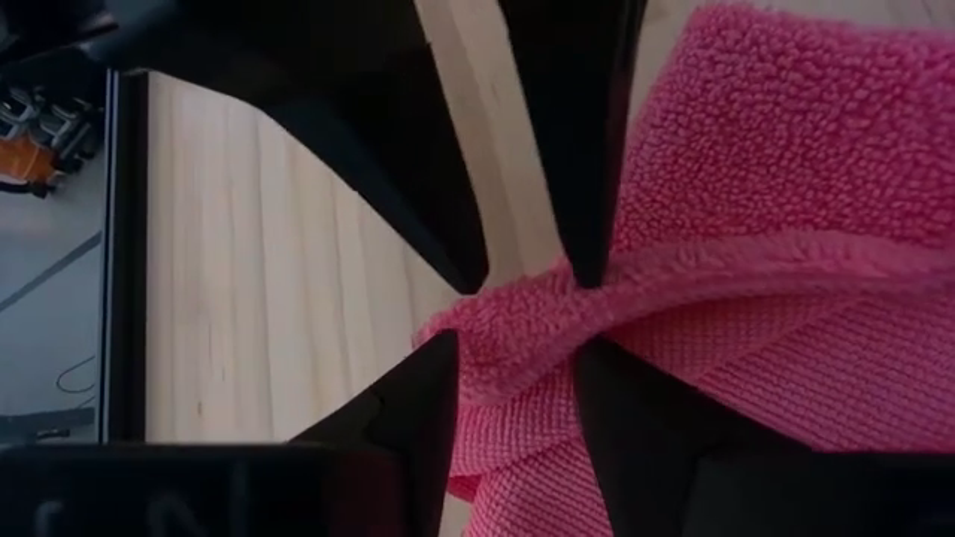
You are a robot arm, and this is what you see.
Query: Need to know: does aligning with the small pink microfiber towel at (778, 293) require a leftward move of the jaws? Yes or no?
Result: no
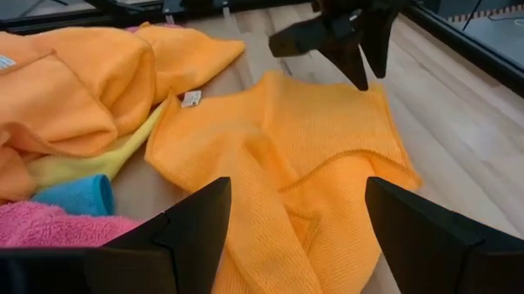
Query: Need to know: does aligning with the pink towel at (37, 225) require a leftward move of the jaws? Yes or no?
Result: yes
